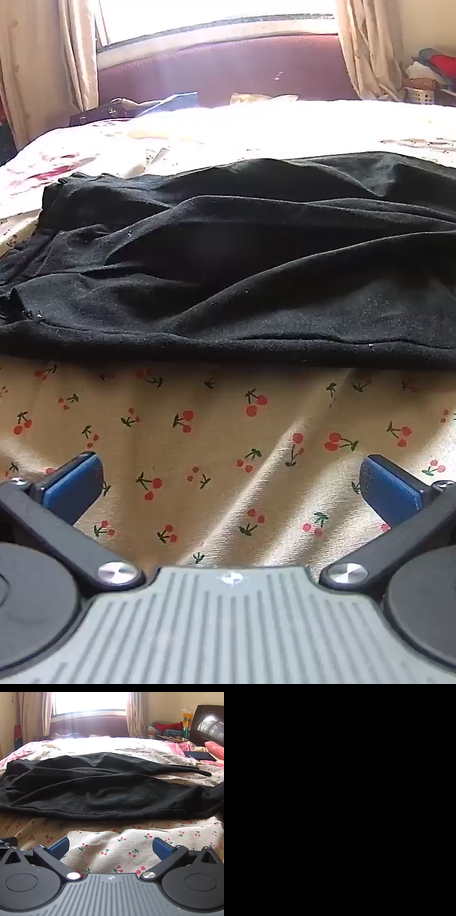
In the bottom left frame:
closest to lens, the spot at (125,713) or the flat dark rectangular case seen at (199,756) ... the flat dark rectangular case seen at (199,756)
lens-to-spot at (206,781) distance ... 34.0 centimeters
the spot at (204,791) depth value ... 26.5 centimeters
the spot at (35,830) vs the spot at (112,801) closest ... the spot at (35,830)
estimated depth of the spot at (215,817) ... 21.5 centimeters
the spot at (100,799) distance from lens ... 26.3 centimeters
